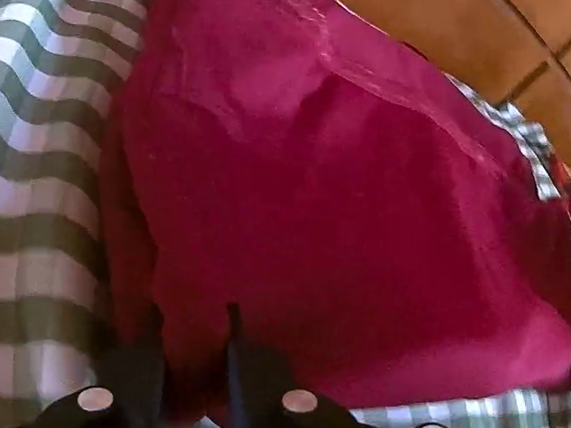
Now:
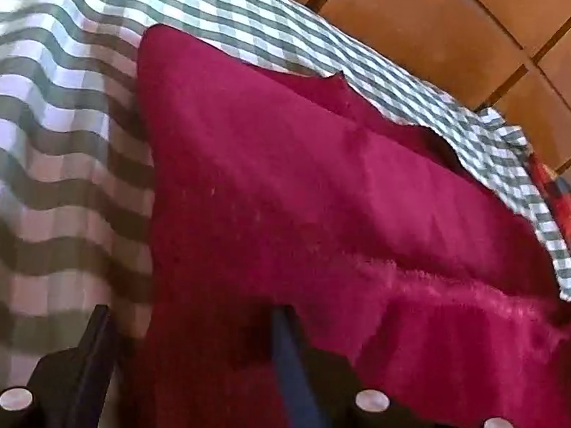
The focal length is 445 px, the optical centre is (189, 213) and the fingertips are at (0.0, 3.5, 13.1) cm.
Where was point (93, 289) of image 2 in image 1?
[66, 271]
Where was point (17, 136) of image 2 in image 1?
out of view
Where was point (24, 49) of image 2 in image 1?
[15, 12]
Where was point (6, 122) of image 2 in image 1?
out of view
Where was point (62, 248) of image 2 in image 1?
[35, 224]
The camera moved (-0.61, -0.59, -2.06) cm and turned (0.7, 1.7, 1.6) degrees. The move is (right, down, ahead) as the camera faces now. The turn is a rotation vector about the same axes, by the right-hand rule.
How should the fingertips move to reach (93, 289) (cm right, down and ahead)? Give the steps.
Same point in image 1: (66, 271)
Lens distortion: small
Without the rotation = (66, 271) rotated by (-0.7, -1.7, -1.6) degrees = (53, 281)
Shift in x = 53 - 93 = -40 px
Pixels from centre = 53 - 189 = -136 px
Depth = (focal length × move right - pixels from centre × move ahead) / shift = (445 × (-0.61) - (-136) × (-2.06)) / (-40) = (-271.45 - 280.16) / (-40) = -551.61 / (-40) = 13.8 cm
Right of the camera = (x - centre x) × depth / focal length = (93 - 189) × 13.8 / 445 = -3.0 cm
Down from the camera = (y - centre y) × depth / focal length = (289 - 213) × 13.8 / 445 = 2.4 cm
Offset = (right, down, depth) - fingertips = (-3.0, 2.4, 13.8) - (0.0, 3.5, 13.1) = (-3.0, -1.1, 0.7) cm
Would closing now pinch that exact spot? maybe
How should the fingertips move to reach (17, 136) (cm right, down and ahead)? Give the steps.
Same point in image 1: out of view, so can't triangulate
Depth ≈ 16.2 cm
Right of the camera ≈ -6.7 cm
Down from the camera ≈ -3.0 cm
Offset = (right, down, depth) - fingertips = (-6.7, -3.0, 16.2) - (0.0, 3.5, 13.1) = (-6.7, -6.5, 3.1) cm
Would closing now pinch that exact spot? no
